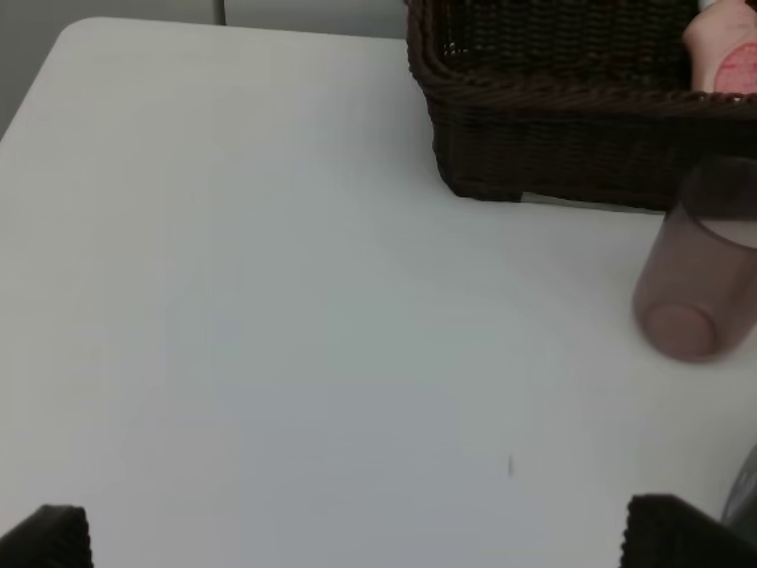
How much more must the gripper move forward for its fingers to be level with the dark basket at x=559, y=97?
35.9cm
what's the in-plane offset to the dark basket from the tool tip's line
right 12.2cm, up 1.6cm
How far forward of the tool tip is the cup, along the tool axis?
28.8cm
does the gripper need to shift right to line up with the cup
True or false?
true
